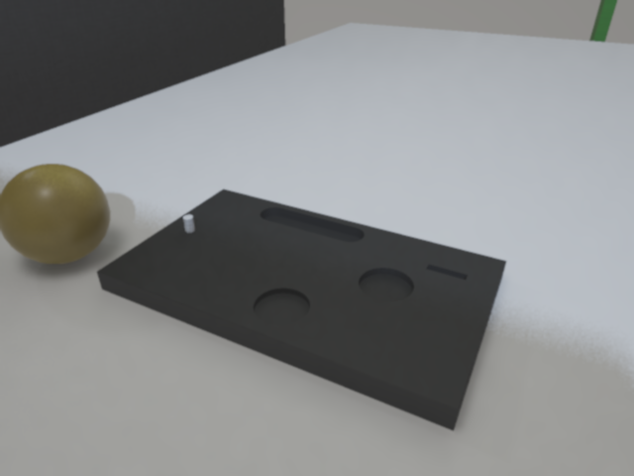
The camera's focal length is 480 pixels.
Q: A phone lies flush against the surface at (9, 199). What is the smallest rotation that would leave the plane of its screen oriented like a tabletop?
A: 49°.
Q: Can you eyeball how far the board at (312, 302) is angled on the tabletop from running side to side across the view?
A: 27°.
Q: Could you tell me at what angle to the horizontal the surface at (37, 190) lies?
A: 36°.
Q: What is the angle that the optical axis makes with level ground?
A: 32°.
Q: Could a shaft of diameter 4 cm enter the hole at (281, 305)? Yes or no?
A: No.
